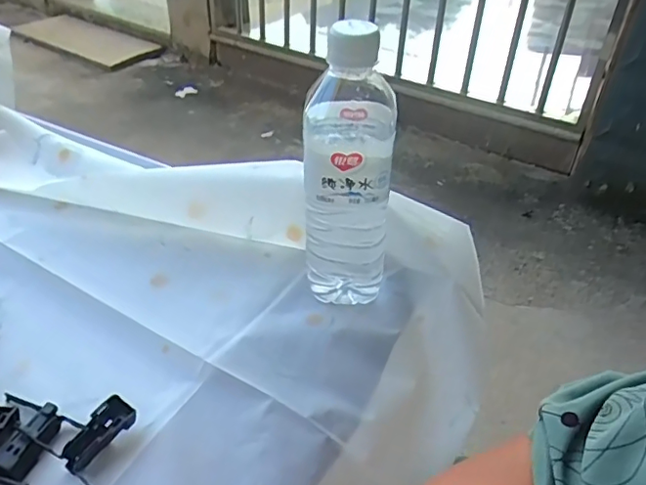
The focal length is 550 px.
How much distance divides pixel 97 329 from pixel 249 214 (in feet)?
0.513

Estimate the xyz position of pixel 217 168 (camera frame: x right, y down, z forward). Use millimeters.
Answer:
(-93, -65, 485)

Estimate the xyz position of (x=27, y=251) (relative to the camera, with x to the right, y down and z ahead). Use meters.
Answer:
(-0.256, 0.008, 0.477)

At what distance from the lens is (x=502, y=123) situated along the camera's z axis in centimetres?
161.2

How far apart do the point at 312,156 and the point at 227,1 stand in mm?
2030

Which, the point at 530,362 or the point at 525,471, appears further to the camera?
the point at 530,362

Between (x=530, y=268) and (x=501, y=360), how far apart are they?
29.6 cm

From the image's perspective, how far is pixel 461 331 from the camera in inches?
16.65

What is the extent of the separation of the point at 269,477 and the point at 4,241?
32.8 cm

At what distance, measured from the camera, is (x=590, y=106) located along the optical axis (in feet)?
4.320

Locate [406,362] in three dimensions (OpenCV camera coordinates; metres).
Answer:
(0.061, 0.088, 0.405)

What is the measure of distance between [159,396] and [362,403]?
138mm

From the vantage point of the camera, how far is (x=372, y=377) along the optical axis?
39.2 cm

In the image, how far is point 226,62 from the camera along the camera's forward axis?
2.245 m

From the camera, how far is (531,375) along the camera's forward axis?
1.045 metres

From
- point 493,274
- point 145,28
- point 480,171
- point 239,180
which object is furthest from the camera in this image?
point 145,28

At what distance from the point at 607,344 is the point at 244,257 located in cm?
94.1

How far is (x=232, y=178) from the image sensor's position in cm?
48.5

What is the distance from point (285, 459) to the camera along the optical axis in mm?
337

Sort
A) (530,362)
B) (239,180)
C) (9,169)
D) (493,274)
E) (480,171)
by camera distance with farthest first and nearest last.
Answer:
(480,171), (493,274), (530,362), (9,169), (239,180)

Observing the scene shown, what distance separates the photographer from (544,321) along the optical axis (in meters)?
1.158

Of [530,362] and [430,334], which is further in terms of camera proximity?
[530,362]

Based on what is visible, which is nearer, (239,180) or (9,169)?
(239,180)
